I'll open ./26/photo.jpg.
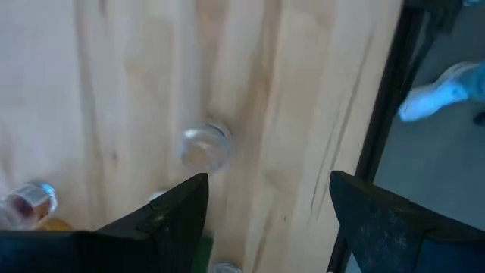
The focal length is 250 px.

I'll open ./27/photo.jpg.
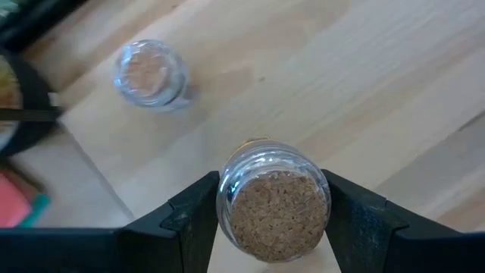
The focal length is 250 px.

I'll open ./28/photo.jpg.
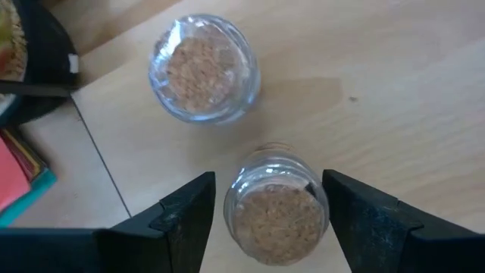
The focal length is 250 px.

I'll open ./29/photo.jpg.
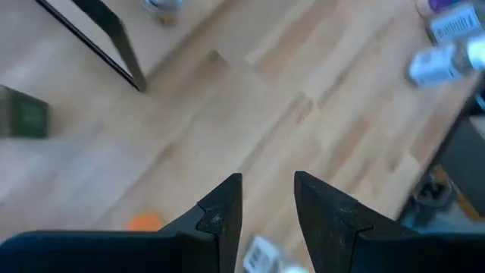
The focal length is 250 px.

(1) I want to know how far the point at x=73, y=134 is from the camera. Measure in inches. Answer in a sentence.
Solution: The depth of the point at x=73, y=134 is 10.9 inches.
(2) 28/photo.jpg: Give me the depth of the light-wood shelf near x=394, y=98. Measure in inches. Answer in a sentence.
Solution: The range from the camera to the light-wood shelf near x=394, y=98 is 5.1 inches.
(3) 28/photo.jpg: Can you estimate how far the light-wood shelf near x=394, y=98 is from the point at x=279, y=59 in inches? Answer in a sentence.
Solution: The Euclidean distance from the point at x=279, y=59 to the light-wood shelf near x=394, y=98 measures 2.5 inches.
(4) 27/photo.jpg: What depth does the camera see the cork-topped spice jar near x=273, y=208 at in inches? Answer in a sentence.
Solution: From the lens, the cork-topped spice jar near x=273, y=208 is about 3.1 inches away.
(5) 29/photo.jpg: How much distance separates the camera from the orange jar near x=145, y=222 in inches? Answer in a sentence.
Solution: The z-distance from the camera to the orange jar near x=145, y=222 is 11.8 inches.
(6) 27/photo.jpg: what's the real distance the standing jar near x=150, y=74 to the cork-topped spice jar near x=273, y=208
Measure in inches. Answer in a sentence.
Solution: The Euclidean distance from the standing jar near x=150, y=74 to the cork-topped spice jar near x=273, y=208 measures 4.2 inches.
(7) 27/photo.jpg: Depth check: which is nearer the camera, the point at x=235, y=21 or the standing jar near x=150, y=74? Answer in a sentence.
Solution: Comparing the point at x=235, y=21 with the standing jar near x=150, y=74, the nearer to the camera is the standing jar near x=150, y=74.
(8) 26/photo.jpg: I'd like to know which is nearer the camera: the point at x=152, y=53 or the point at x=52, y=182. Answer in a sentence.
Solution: Of the point at x=152, y=53 and the point at x=52, y=182, nearest the camera position is the point at x=152, y=53.
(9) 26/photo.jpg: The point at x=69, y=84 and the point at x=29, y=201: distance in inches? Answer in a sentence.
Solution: From the point at x=69, y=84 to the point at x=29, y=201 it is 4.8 inches.
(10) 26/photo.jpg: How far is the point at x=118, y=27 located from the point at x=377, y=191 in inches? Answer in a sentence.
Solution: The straight-line distance between the point at x=118, y=27 and the point at x=377, y=191 is 9.0 inches.
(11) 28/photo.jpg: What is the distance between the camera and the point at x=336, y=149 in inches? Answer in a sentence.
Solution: Along the camera's viewing axis, the point at x=336, y=149 is 5.3 inches out.
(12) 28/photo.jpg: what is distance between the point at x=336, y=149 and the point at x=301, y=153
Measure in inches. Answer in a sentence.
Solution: The actual distance between the point at x=336, y=149 and the point at x=301, y=153 is close to 0.8 inches.
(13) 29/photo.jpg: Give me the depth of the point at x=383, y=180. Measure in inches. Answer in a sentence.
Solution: Measured from the camera, the point at x=383, y=180 is 16.3 inches away.
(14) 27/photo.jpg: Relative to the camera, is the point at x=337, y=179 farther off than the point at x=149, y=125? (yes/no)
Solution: No
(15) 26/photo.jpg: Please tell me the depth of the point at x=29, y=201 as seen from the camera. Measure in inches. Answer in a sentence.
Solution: The point at x=29, y=201 appears at a camera distance of 9.3 inches.
